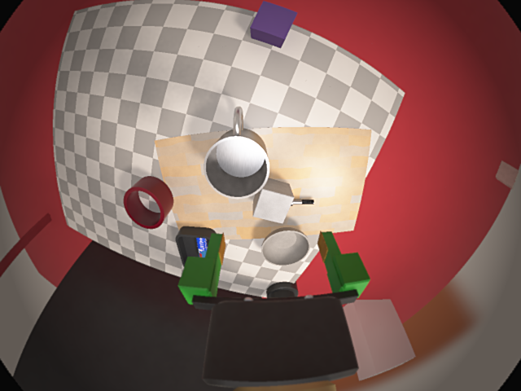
* **the roll of tape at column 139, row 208 distance from viewpoint (inches):** 13
* **gripper translation to the cube at column 272, row 24 (inches; positive means right and down and forward):** [0, -8, 6]
* **the bolt L/R of the jaws:** right
* **the battery lateral side vs the fingertips:** left
* **left-right and up-down from the gripper's centerline to the bowl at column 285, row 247 (inches; positive means right and down):** [2, 8]
* **fingertip-to-tray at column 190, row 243 lateral offset (inches; count right as positive):** -6
